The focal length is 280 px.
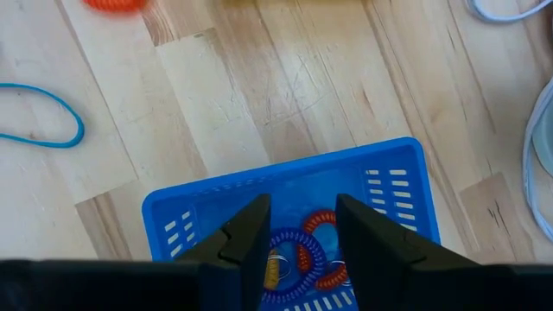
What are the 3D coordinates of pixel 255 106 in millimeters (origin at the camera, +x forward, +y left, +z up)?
(202, 16, 36)

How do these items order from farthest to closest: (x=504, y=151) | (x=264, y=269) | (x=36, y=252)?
(x=504, y=151), (x=36, y=252), (x=264, y=269)

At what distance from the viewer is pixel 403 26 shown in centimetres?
22.0

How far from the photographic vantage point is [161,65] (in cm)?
19.3

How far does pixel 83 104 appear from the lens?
0.606 ft

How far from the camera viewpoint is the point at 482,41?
23.1 centimetres

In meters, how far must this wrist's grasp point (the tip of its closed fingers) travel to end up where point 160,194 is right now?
0.072

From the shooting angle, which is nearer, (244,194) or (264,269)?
(264,269)

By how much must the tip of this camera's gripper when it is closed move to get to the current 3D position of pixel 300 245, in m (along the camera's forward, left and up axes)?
(0.085, -0.005, -0.043)

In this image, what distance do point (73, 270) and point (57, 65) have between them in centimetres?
20.4

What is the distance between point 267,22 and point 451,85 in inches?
6.12

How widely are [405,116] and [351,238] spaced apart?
0.164 meters

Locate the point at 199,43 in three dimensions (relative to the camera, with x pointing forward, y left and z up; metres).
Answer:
(0.197, 0.055, 0.080)

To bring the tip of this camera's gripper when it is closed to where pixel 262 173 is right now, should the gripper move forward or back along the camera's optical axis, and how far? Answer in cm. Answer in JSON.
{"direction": "forward", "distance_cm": 3.4}

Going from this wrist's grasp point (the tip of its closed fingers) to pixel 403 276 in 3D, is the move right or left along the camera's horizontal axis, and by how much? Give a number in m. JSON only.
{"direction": "right", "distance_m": 0.016}

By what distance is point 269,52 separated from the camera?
0.204 metres

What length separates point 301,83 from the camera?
20.8cm

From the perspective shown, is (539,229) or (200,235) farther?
(539,229)

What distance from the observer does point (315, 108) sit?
209 millimetres

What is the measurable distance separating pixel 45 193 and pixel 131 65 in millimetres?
101

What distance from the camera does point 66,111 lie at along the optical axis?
0.183 m

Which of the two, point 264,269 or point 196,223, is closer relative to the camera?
point 264,269

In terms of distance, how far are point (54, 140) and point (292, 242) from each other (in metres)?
0.173

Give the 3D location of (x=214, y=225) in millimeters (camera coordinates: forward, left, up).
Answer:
(193, 43, -47)

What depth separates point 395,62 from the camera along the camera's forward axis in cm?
21.9

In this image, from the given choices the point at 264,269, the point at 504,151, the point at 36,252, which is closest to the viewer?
the point at 264,269

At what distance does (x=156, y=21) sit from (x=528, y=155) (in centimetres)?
31.0
